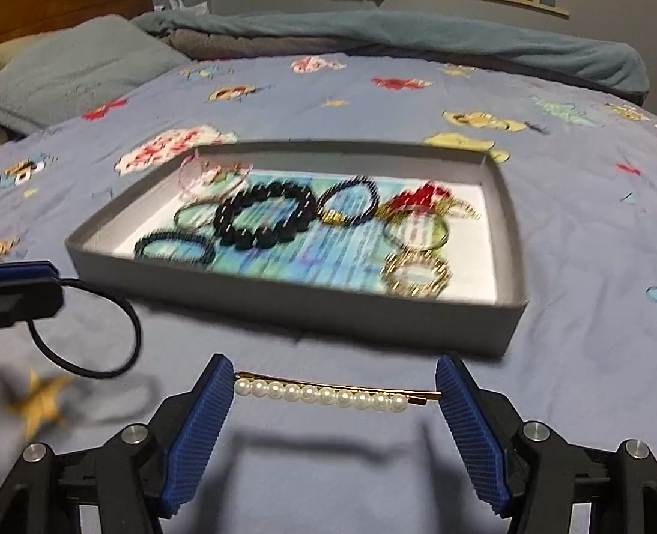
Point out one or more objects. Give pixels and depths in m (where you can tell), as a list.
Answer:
- gold chain bracelet (417,274)
- blue bedspread (606,248): 0.222 m
- shallow grey cardboard tray (275,295): 0.175 m
- chunky black bead bracelet (264,214)

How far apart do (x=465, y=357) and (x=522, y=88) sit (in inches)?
30.80

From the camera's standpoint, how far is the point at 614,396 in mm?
131

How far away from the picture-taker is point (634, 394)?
129 mm

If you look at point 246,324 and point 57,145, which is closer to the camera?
point 246,324

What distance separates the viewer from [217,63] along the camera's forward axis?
0.931 metres

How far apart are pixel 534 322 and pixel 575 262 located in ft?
0.243

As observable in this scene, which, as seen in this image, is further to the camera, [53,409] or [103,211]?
[103,211]

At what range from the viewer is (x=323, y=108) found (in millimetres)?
541

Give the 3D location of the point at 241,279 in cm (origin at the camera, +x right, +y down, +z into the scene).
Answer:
(-4.2, 0.6, 17.4)

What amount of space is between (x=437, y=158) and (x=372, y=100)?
12.99 inches

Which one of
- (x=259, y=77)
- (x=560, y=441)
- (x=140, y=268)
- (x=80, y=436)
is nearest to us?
(x=560, y=441)

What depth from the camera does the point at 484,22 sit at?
0.912 meters

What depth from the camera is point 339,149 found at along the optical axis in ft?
1.053

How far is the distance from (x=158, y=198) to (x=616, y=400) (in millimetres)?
375

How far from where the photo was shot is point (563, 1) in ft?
4.625

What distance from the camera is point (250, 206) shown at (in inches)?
11.82

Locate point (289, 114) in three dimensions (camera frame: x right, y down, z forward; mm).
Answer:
(-58, -229, 521)
